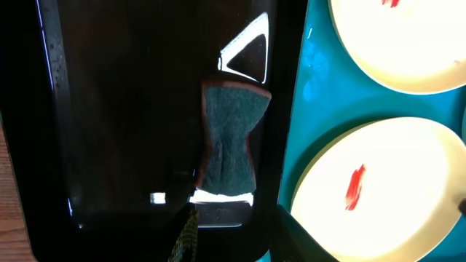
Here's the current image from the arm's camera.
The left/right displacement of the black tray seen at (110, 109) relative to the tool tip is 3.9 inches to the left.
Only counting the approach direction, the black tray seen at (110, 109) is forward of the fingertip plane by 4.2 inches.
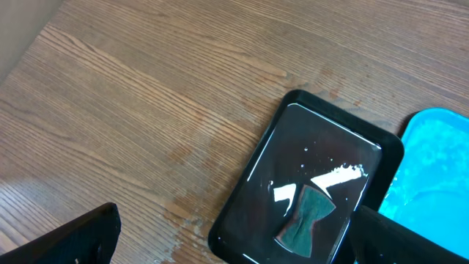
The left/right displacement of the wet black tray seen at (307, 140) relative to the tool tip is 4.6 inches to the right.
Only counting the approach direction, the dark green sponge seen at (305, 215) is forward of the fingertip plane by 7.8 inches.
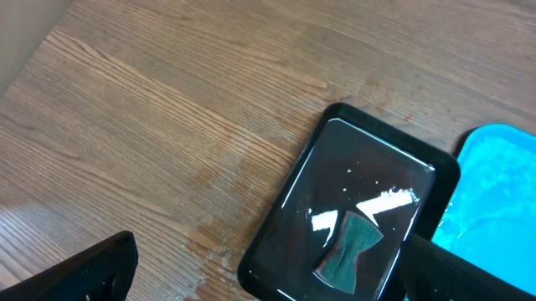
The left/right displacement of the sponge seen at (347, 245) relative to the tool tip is 4.2 inches to the right.
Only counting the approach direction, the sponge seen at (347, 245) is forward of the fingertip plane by 7.9 inches.
